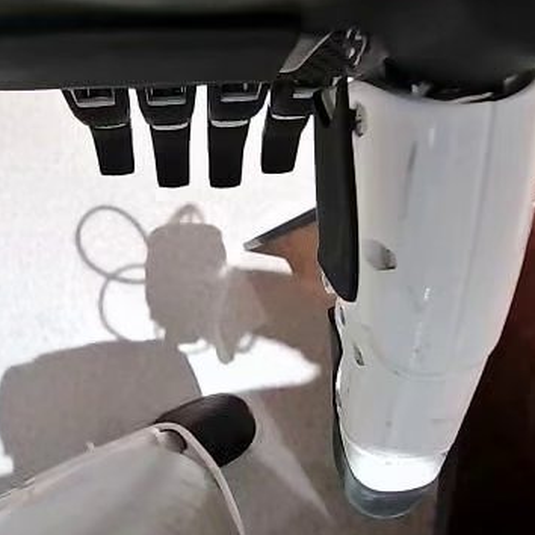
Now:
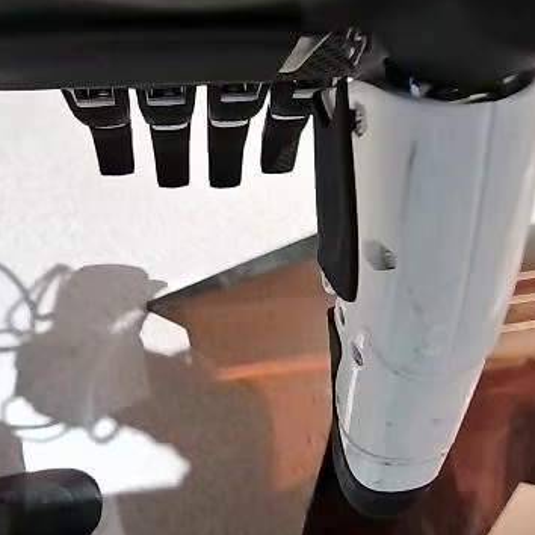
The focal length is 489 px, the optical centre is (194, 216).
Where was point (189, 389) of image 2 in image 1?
[303, 308]
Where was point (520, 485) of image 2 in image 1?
out of view
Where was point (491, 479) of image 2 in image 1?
out of view
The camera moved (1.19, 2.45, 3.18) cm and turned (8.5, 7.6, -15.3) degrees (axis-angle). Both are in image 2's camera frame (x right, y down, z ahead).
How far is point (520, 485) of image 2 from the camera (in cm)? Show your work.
Match in image 1: out of view, so can't triangulate
Depth by eye ~ 52.2 cm
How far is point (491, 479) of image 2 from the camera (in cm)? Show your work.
Match in image 1: out of view, so can't triangulate
Depth by eye ~ 51.9 cm
